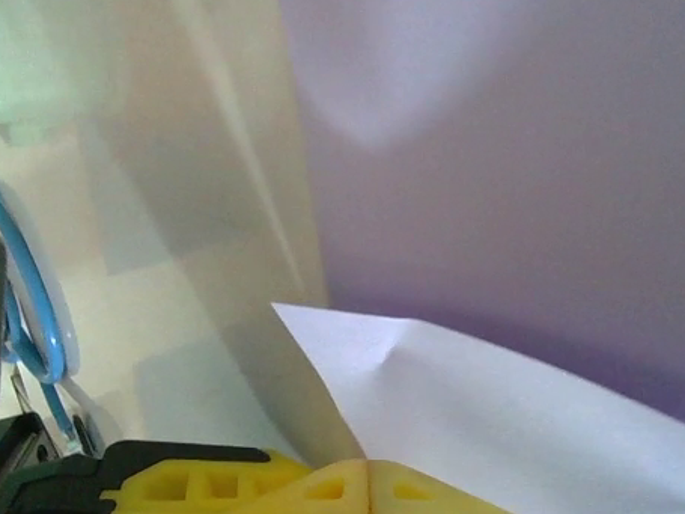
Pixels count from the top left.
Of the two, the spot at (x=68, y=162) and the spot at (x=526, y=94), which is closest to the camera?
the spot at (x=526, y=94)

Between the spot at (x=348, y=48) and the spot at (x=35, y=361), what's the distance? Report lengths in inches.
~16 inches

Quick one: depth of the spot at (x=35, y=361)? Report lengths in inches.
~17 inches

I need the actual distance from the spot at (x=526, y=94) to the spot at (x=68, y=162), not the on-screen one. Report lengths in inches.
~9 inches

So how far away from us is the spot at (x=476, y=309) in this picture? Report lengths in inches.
~4 inches

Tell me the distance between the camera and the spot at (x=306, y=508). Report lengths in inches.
~3 inches

